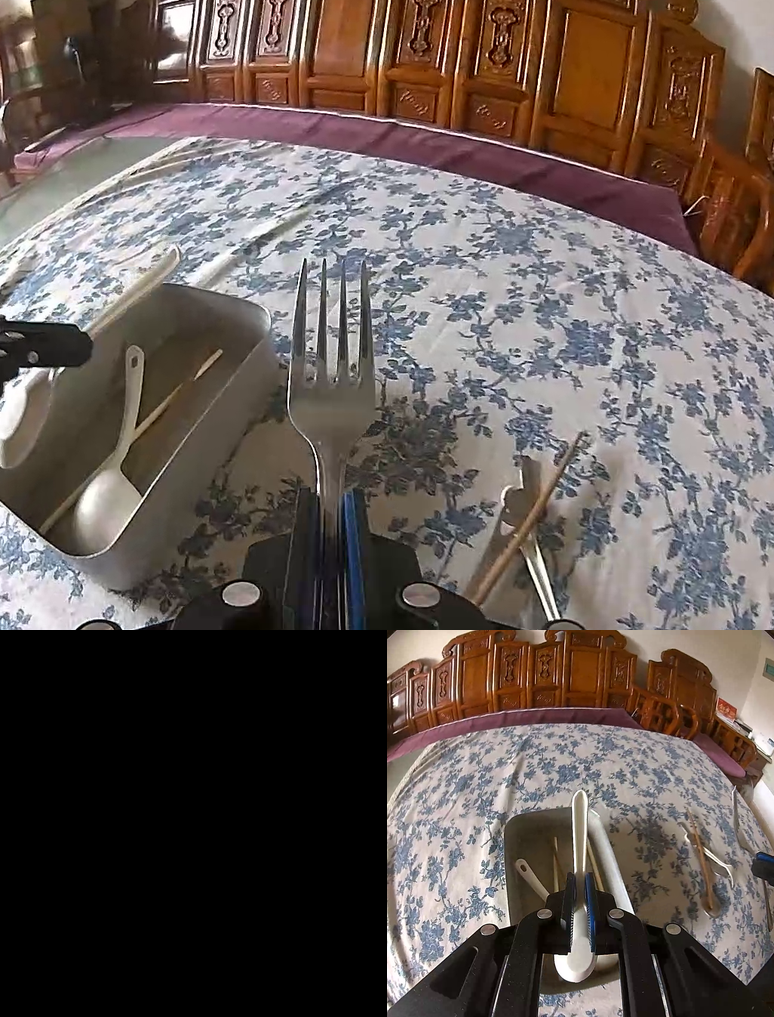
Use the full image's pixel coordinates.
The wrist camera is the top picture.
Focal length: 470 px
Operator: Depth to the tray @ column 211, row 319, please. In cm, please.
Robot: 34.0 cm
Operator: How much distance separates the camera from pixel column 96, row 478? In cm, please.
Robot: 22.6 cm
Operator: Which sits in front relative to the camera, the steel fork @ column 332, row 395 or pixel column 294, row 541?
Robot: pixel column 294, row 541
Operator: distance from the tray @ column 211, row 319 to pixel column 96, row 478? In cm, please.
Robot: 15.2 cm
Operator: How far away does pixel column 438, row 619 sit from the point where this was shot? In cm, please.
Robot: 6.7 cm
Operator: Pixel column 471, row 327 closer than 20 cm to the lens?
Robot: no
